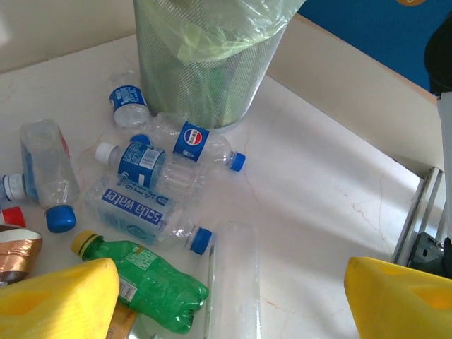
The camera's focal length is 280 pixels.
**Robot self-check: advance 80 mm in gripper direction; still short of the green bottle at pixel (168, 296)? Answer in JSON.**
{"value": true}

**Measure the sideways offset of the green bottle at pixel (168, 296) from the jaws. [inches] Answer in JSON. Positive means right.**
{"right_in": -2.5}

